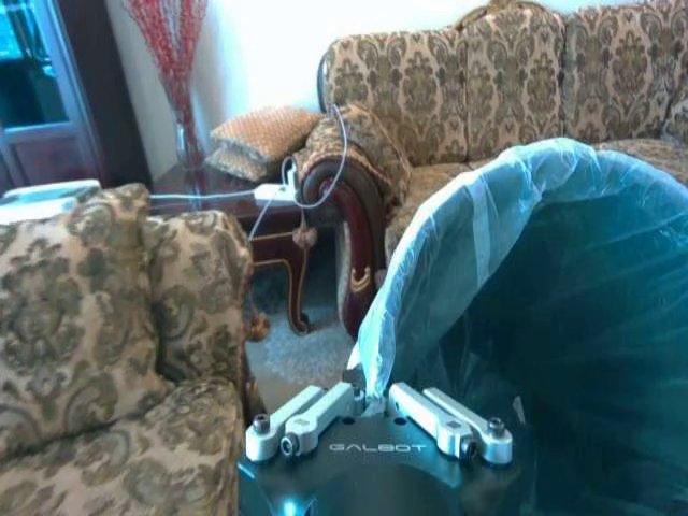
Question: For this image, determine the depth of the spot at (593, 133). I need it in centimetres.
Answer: 179.6 centimetres

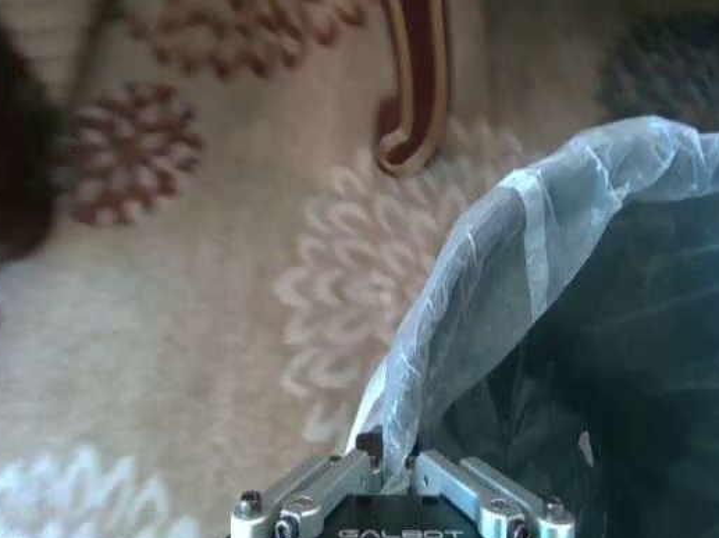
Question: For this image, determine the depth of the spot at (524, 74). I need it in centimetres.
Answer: 69.0 centimetres

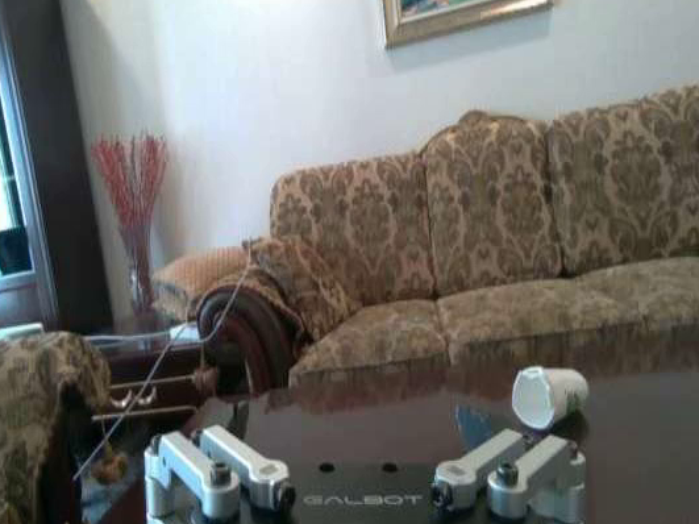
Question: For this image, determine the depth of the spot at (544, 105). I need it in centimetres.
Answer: 209.5 centimetres

